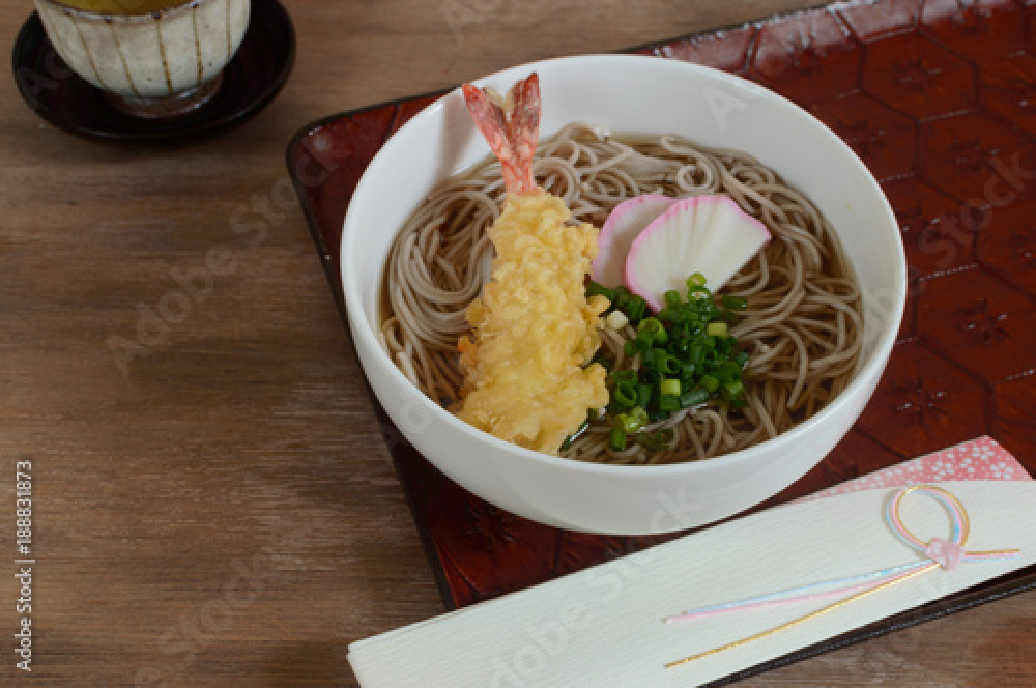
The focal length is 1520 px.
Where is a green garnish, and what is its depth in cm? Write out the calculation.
Position in the image: (672, 361)
Edges: (616, 450), (711, 293)
Apparent size = sqrt((711 - 616)^2 + (450 - 293)^2) = 184 px
True size: about 5.9 cm
Depth = focal length * true size / apparent size = 1520 * 5.9 / 184 = 48.7 cm
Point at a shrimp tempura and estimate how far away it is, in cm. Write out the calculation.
Position in the image: (529, 299)
Edges: (521, 83), (545, 452)
Apparent size = sqrt((545 - 521)^2 + (452 - 83)^2) = 370 px
True size: about 11.6 cm
Depth = focal length * true size / apparent size = 1520 * 11.6 / 370 = 47.7 cm
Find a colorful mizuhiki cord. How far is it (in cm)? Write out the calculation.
Position in the image: (865, 581)
Edges: (670, 664), (968, 527)
Apparent size = sqrt((968 - 670)^2 + (664 - 527)^2) = 328 px
True size: about 9.7 cm
Depth = focal length * true size / apparent size = 1520 * 9.7 / 328 = 45.0 cm
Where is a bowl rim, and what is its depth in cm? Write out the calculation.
Position in the image: (626, 469)
Edges: (340, 249), (900, 316)
Apparent size = sqrt((900 - 340)^2 + (316 - 249)^2) = 564 px
True size: about 16.5 cm
Depth = focal length * true size / apparent size = 1520 * 16.5 / 564 = 44.5 cm
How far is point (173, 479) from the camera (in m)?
0.489
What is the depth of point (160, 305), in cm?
53.5
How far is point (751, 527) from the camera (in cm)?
45.5
